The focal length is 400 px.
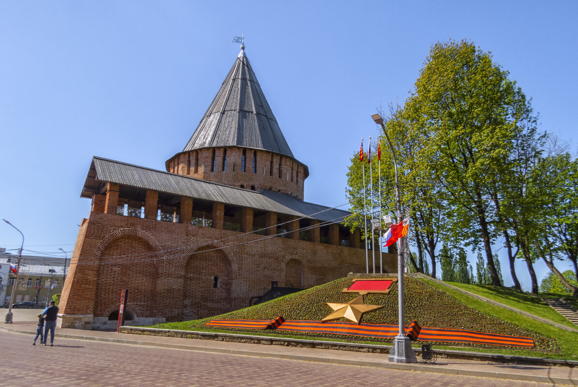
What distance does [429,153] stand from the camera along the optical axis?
24031 mm

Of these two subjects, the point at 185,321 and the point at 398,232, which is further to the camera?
the point at 185,321

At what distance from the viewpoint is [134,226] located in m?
22.9

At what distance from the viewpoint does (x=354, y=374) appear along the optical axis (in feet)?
29.5

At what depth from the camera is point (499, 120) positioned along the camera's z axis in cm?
2452

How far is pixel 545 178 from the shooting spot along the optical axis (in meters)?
26.4

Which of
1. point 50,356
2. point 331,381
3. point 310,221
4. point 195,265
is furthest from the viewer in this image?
point 310,221

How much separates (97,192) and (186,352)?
19220 millimetres

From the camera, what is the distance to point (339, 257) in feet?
108

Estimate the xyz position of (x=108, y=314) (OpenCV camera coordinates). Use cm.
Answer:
(-968, 647, 2133)

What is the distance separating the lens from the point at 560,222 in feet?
82.5

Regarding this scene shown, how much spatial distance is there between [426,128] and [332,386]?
21.3 metres

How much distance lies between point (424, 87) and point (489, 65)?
12.9ft

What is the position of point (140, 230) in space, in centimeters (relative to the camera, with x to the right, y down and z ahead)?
(-860, 216, 2309)

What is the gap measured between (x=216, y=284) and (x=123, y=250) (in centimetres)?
636

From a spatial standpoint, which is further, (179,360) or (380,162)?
(380,162)

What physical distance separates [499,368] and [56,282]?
222 ft

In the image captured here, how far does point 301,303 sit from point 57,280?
188 ft

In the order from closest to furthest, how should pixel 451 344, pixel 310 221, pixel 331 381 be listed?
pixel 331 381 < pixel 451 344 < pixel 310 221

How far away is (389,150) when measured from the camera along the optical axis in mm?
28516

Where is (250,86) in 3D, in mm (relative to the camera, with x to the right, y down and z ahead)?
(-3973, -11163, 41438)

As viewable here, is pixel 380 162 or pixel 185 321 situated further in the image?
pixel 380 162

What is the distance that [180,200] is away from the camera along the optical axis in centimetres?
2731
